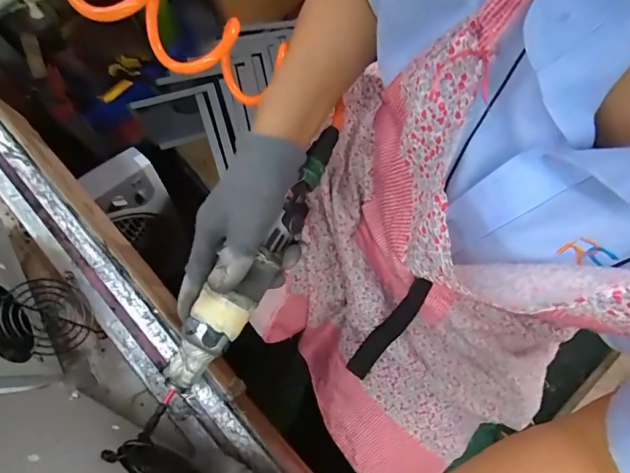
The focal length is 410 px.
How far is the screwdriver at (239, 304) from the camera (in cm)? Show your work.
Edge pixels: (336, 140), (139, 437)
Real size across the view ~ 27.7 cm
Size in pixels = sqrt((336 - 139)**2 + (437 - 140)**2) = 356 px
Distance = focal length * real size / size in pixels = 410 * 27.7 / 356 = 31.9 cm
